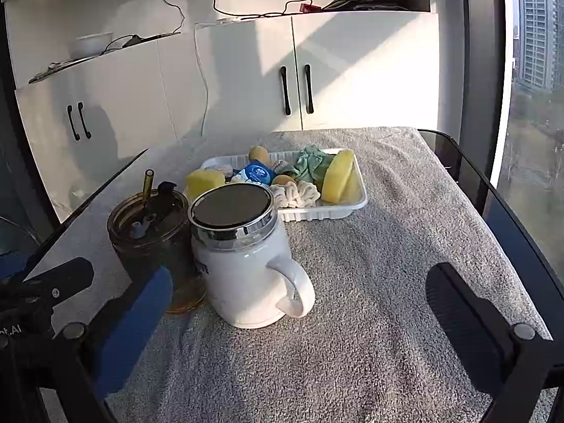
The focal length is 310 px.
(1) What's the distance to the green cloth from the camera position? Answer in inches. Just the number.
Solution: 18.7
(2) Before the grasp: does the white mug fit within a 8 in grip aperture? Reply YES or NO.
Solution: YES
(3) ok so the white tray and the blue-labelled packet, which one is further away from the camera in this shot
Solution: blue-labelled packet
